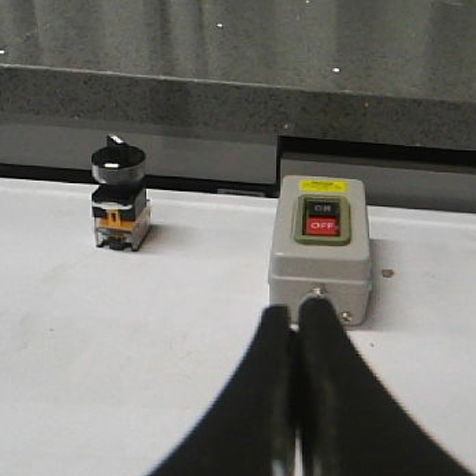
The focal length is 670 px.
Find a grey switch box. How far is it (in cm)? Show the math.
Pixel: (320, 253)
Edges: (272, 246), (370, 253)
Size in pixels = √((370 - 272)² + (253 - 246)²) = 98 px
Physical size ≈ 5.6 cm
Depth = focal length · physical size / size in pixels = 670 · 5.6 / 98 = 38.3 cm
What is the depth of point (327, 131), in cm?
49.8
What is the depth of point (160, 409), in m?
0.34
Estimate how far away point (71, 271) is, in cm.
43.3
